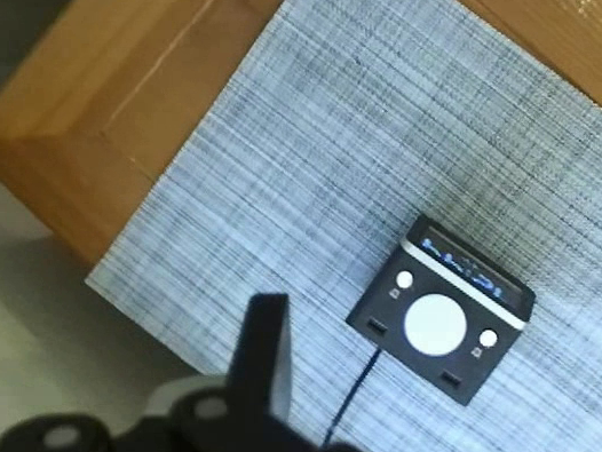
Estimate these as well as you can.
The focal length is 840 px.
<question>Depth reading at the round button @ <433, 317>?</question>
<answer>The depth of the round button @ <433, 317> is 53.1 cm.</answer>
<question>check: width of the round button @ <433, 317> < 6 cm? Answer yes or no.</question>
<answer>Yes</answer>
